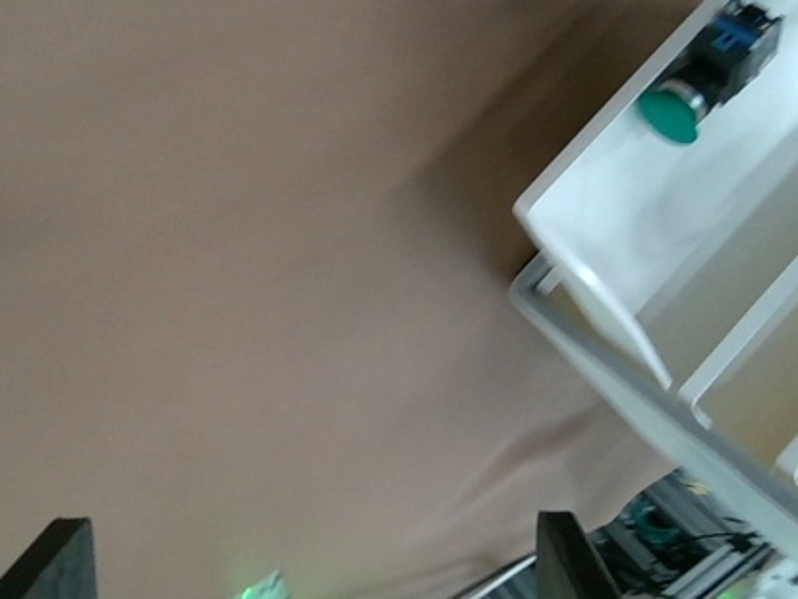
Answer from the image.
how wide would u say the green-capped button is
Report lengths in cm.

~4 cm

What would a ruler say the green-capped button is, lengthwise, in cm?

~8 cm

